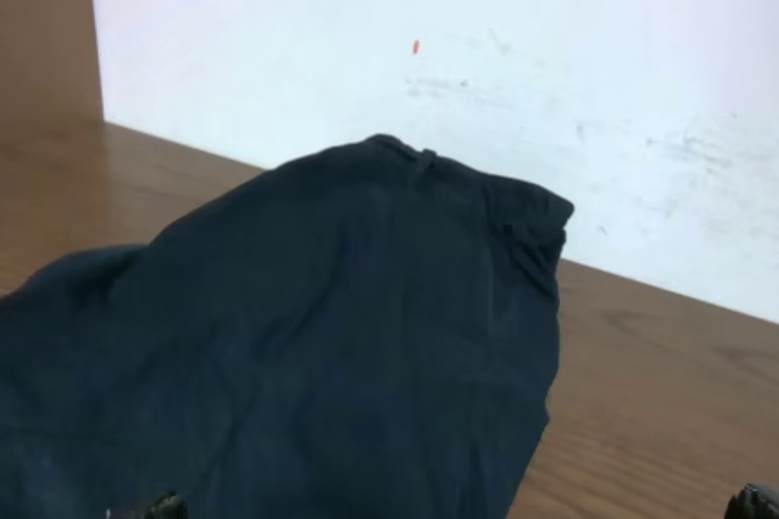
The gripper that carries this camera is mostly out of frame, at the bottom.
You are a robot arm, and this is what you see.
finger-to-navy garment at pixel <286, 365> gap: 212 millimeters.
